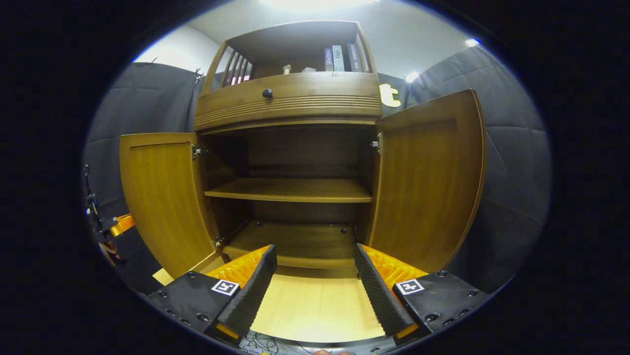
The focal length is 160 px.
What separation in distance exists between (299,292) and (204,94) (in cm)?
83.0

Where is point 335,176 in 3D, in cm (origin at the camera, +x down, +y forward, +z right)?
(-2.7, 75.7, 9.4)

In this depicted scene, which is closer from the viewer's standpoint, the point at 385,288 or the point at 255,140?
the point at 385,288

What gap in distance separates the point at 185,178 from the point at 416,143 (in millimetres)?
586

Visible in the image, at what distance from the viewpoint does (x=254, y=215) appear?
84.2 cm

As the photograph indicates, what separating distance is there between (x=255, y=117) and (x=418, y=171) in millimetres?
386

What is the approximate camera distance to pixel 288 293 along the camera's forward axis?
0.424 m

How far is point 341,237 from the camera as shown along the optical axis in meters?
0.671

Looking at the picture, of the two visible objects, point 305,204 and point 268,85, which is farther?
point 305,204

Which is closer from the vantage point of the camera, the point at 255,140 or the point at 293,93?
the point at 293,93

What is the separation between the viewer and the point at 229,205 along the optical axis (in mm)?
614

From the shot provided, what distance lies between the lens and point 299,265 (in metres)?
0.506

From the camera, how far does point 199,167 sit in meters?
0.422

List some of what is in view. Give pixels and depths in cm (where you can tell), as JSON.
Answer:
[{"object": "cabinet", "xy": [290, 106], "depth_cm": 34.3}, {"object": "table", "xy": [315, 308]}]

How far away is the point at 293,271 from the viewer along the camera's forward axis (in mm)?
556

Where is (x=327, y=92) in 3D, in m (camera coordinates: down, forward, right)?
(-0.248, 0.331, 0.028)

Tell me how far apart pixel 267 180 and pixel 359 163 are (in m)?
0.398

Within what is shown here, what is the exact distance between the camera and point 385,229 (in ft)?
1.064
